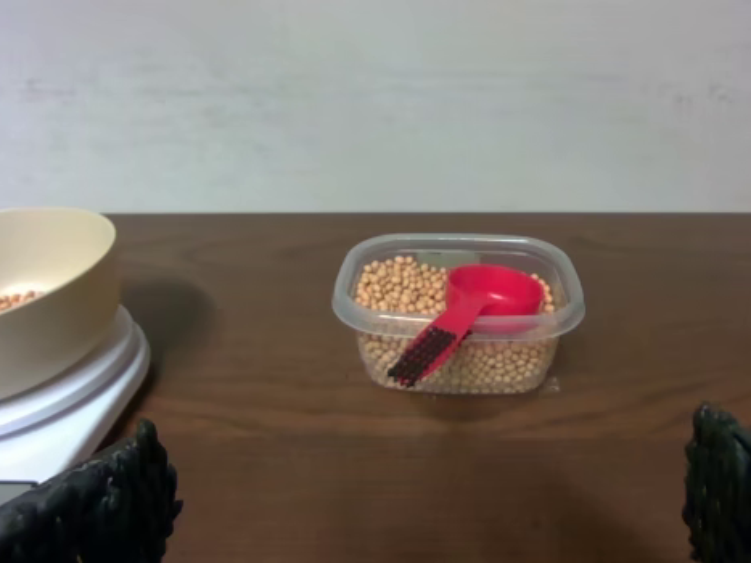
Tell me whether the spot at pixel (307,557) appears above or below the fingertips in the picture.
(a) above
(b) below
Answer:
b
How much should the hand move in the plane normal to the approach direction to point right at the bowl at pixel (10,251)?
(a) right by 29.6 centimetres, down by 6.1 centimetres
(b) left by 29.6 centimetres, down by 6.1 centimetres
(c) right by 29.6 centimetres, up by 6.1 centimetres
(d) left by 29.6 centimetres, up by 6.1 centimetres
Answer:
b
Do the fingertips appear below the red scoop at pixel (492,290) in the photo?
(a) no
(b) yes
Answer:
b
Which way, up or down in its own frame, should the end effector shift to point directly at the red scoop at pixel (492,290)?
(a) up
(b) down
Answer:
b
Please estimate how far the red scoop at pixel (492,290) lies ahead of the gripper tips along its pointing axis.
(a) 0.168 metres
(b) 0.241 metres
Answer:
b
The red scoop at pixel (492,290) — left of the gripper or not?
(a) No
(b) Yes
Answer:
a
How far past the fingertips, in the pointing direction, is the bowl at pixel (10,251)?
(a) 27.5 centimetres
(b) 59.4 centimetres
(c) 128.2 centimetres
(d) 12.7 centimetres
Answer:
a
